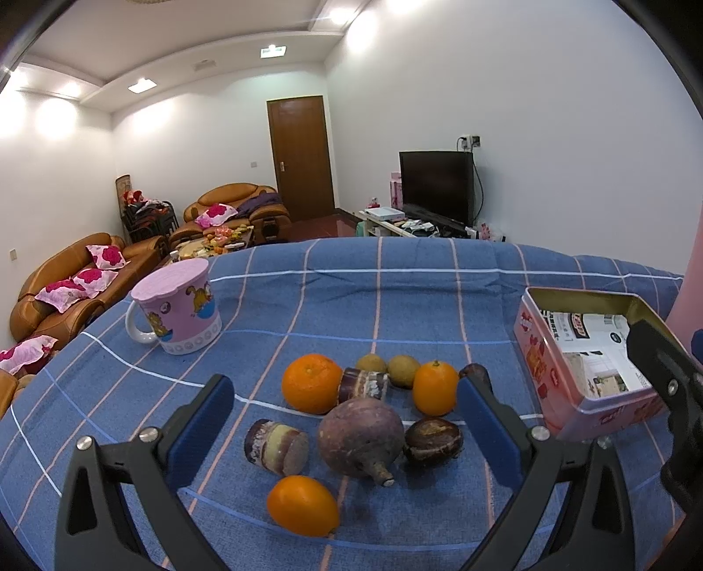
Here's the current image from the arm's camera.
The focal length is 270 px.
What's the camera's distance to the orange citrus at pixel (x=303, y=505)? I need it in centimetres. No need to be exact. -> 10 centimetres
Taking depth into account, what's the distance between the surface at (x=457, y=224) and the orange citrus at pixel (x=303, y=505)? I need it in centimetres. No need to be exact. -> 164 centimetres
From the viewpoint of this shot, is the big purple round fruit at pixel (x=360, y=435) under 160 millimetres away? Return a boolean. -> true
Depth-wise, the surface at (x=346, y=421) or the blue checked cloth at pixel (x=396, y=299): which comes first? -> the surface at (x=346, y=421)
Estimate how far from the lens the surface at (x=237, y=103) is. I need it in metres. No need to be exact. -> 3.08 metres
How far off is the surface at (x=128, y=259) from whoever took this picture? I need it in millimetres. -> 2415 millimetres
